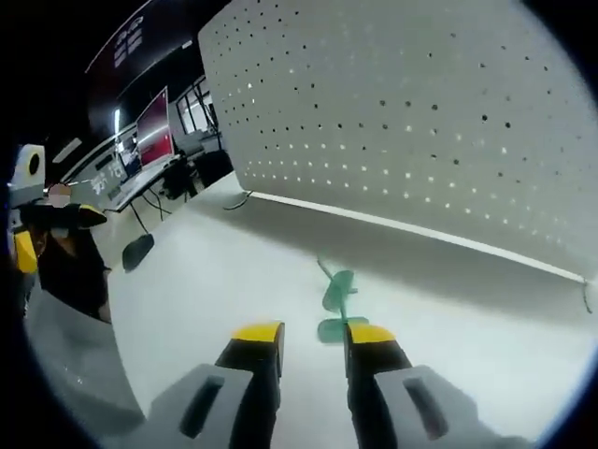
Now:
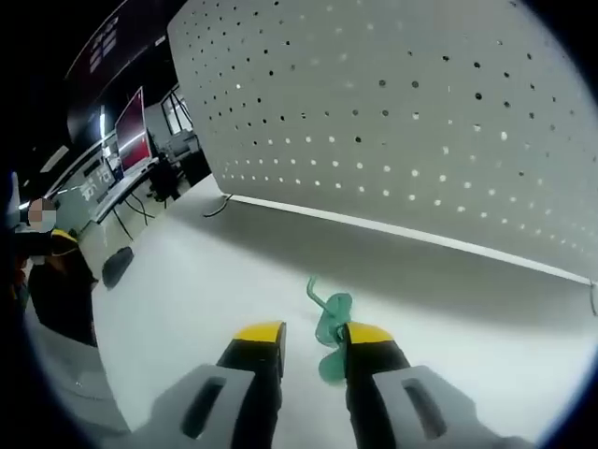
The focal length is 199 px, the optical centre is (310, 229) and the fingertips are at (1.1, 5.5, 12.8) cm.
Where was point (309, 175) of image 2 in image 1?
[323, 176]
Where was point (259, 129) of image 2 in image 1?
[280, 134]
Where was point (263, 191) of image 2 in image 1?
[282, 189]
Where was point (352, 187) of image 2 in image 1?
[359, 187]
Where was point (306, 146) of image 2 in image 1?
[321, 151]
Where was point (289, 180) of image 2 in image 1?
[305, 179]
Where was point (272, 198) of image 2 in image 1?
[289, 196]
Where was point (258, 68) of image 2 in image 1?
[280, 81]
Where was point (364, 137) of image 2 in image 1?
[369, 145]
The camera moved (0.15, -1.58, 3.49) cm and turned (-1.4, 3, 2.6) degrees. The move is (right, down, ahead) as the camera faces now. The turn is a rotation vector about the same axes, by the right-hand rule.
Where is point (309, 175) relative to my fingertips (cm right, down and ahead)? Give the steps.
Same point in image 1: (323, 176)
Lens distortion: small
Corrected for the turn = (323, 176) rotated by (1.4, -3, -2.6) degrees = (310, 171)
Parallax in y = 171 − 175 = -4 px, too small to triangulate
Estimated depth ≈ 21.3 cm
Right of the camera ≈ -0.1 cm
Down from the camera ≈ -6.0 cm
Offset = (right, down, depth) − fingertips = (-0.1, -6.0, 21.3) − (1.1, 5.5, 12.8) = (-1.2, -11.5, 8.5) cm
Would the fingertips close on that exact spot? no
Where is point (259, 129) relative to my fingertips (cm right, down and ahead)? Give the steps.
Same point in image 1: (280, 134)
Lens distortion: too large to triangulate
Estimated depth ≈ 20.0 cm
Right of the camera ≈ -5.8 cm
Down from the camera ≈ -11.4 cm
Offset = (right, down, depth) − fingertips = (-5.8, -11.4, 20.0) − (1.1, 5.5, 12.8) = (-6.9, -16.9, 7.2) cm
Would the fingertips close on that exact spot? no
